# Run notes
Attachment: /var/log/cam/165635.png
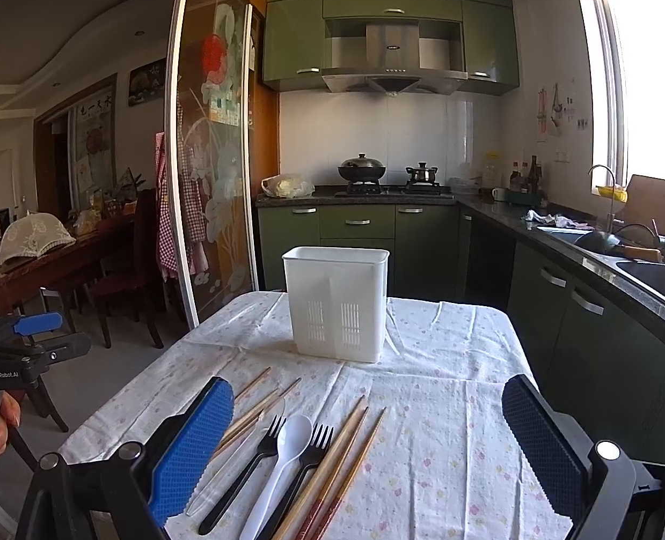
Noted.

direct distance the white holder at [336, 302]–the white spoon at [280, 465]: 232 millimetres.
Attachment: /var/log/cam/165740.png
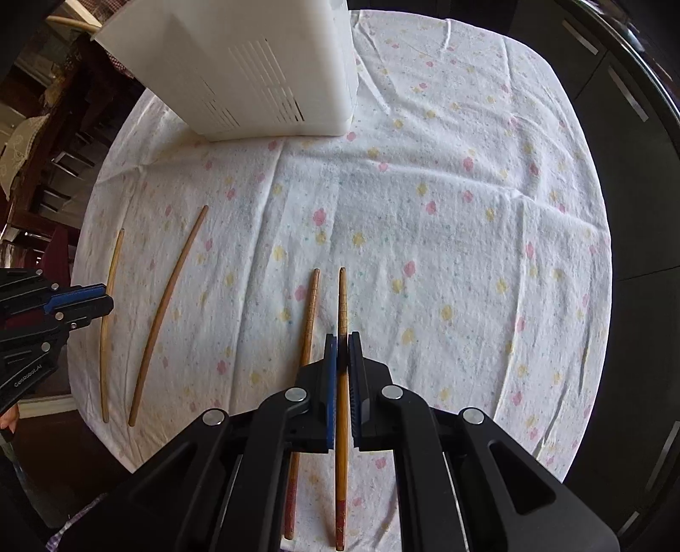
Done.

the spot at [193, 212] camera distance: 185 millimetres.
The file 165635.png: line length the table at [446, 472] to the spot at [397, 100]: 2508 millimetres.
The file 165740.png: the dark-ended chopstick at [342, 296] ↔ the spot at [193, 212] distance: 140 millimetres.
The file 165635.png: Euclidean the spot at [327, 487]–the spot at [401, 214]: 1840 millimetres.
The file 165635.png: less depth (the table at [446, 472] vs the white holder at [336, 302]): The table.
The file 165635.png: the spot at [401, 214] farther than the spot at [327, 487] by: 1706 millimetres.
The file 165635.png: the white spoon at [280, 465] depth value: 291 millimetres.
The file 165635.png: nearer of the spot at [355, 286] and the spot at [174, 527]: The spot at [174, 527].
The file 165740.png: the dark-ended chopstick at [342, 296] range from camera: 153 millimetres.
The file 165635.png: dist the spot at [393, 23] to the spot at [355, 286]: 2221 millimetres.
